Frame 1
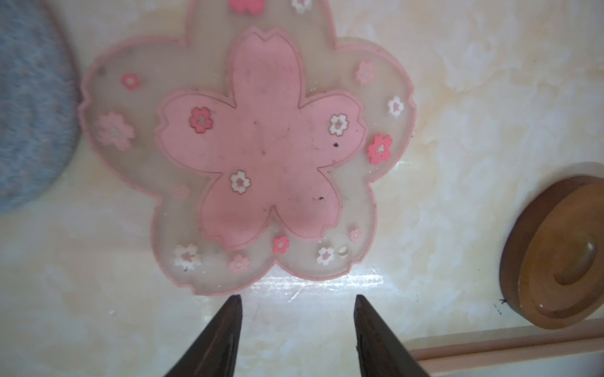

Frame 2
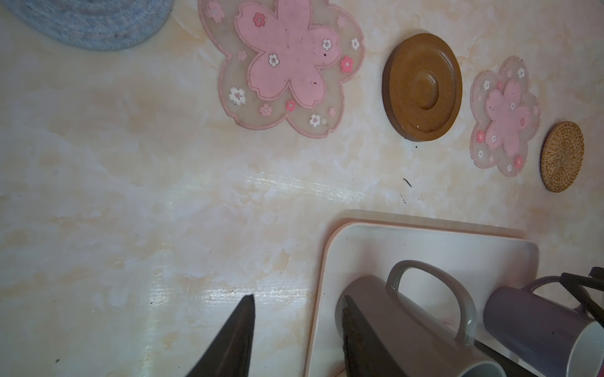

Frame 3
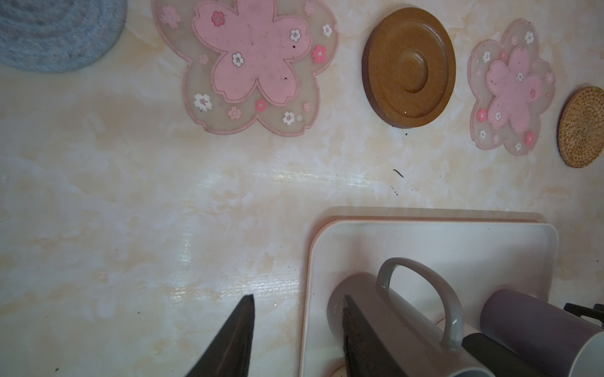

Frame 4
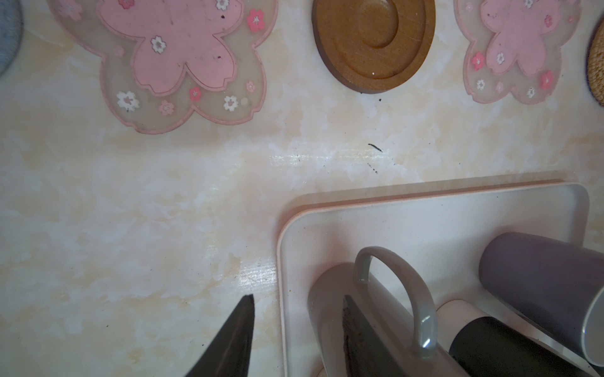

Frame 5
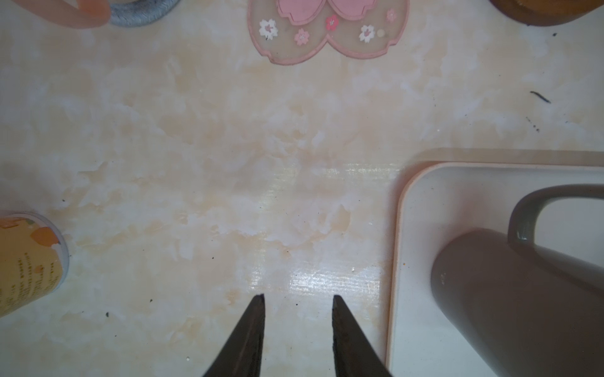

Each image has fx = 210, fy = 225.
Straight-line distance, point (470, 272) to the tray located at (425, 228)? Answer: Roughly 3.9 cm
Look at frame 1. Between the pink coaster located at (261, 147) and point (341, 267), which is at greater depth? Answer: Point (341, 267)
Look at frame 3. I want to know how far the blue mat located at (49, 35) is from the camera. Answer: Roughly 14.5 cm
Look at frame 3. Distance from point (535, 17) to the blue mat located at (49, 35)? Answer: Roughly 49.8 cm
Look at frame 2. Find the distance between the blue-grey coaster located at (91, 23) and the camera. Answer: Roughly 14.5 cm
